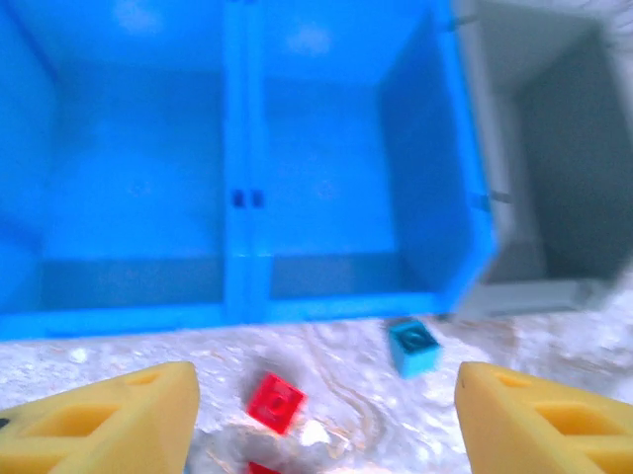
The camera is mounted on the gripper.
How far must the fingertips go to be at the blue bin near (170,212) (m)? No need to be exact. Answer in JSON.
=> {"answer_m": 0.25}
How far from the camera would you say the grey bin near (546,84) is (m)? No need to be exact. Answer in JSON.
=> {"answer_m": 0.38}
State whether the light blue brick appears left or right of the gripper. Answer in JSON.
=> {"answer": "right"}
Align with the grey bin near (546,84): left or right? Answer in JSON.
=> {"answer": "right"}
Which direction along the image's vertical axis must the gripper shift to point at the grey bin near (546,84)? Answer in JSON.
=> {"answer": "up"}
